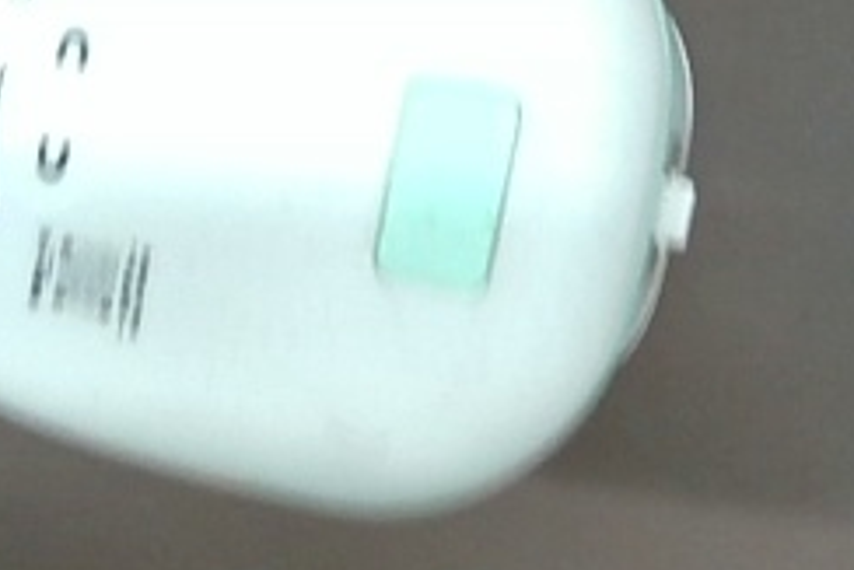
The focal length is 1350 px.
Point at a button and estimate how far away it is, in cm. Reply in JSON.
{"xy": [453, 187], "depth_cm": 29.5}
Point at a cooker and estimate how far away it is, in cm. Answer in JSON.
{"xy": [274, 180], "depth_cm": 30.0}
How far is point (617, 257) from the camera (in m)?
0.303
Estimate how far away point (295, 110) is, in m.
0.299
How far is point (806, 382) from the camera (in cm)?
44.1
